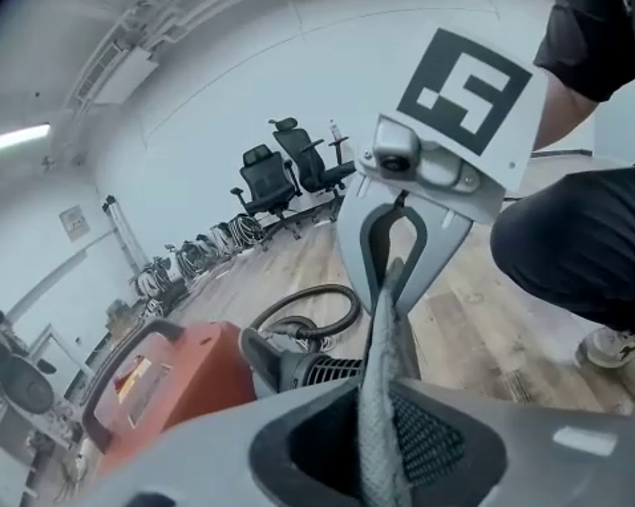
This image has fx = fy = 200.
Prompt: Which of these is closer to the viewer: the spot at pixel [477, 313] or the spot at pixel [363, 331]?
(A) the spot at pixel [477, 313] (B) the spot at pixel [363, 331]
Response: (A) the spot at pixel [477, 313]

Prompt: depth from camera for the spot at pixel [323, 240]
(A) 91.7 cm (B) 163.6 cm
Response: (B) 163.6 cm

Prompt: From where the camera is, is the spot at pixel [482, 344] the more distant one compared to the spot at pixel [249, 235]?
(A) No (B) Yes
Response: (A) No

Prompt: Not the pixel distance, the real one: how far is the spot at pixel [323, 286] from the spot at pixel [482, 344]?
(A) 29.2 cm (B) 18.9 cm (C) 45.2 cm (D) 69.8 cm
Response: (D) 69.8 cm

Prompt: Find out if the spot at pixel [323, 286] is farther than 41 cm from the camera
(A) No (B) Yes
Response: (B) Yes

Prompt: depth of the spot at pixel [482, 244]
(A) 32.7 cm (B) 73.4 cm (C) 21.8 cm (D) 49.0 cm
Response: (B) 73.4 cm

